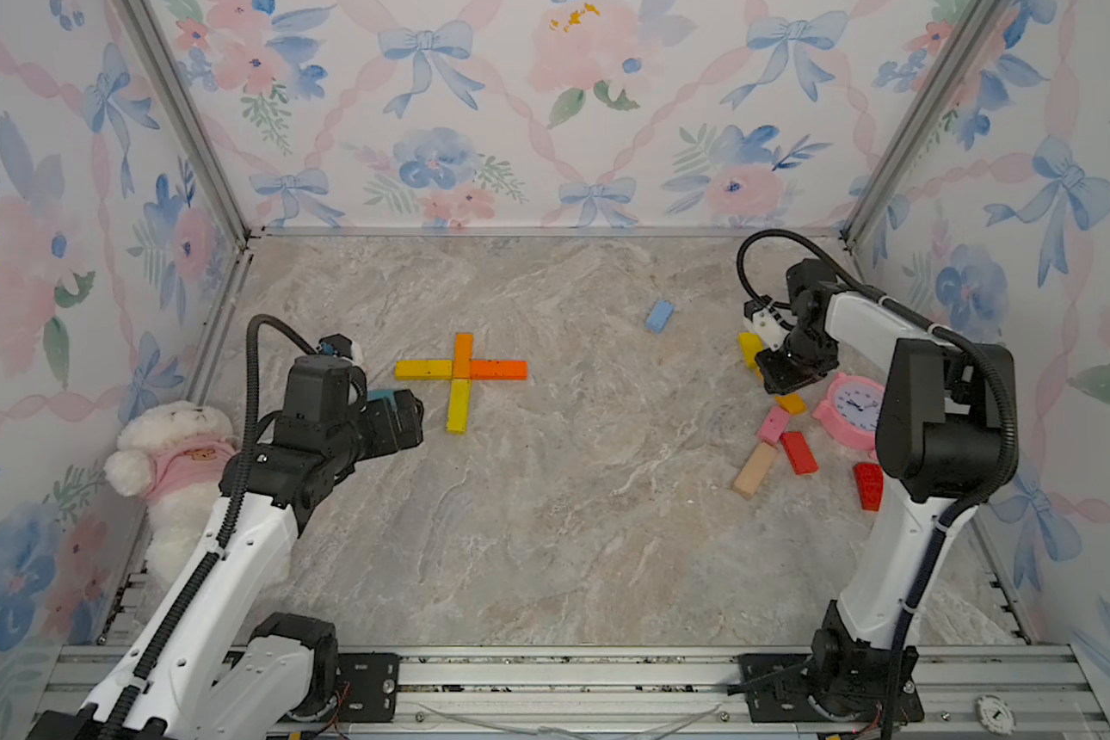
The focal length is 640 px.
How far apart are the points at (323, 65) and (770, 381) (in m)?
0.82
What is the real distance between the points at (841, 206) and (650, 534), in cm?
75.2
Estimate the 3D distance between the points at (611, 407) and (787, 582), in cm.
32.8
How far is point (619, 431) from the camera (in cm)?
96.6
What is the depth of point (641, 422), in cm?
98.1
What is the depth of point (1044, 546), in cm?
82.2
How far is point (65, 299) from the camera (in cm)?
77.3
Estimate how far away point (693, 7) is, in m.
0.94
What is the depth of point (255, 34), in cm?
96.0
